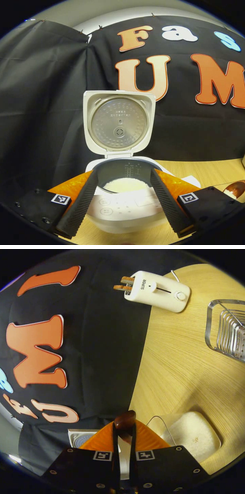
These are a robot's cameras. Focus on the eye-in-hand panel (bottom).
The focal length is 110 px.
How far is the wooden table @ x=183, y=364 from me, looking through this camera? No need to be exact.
27cm
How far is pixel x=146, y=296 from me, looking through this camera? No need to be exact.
20cm
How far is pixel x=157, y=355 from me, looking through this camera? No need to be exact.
41cm
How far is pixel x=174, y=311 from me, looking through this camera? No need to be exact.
25cm
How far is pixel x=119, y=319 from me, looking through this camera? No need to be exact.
41cm
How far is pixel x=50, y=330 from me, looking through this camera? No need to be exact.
33cm
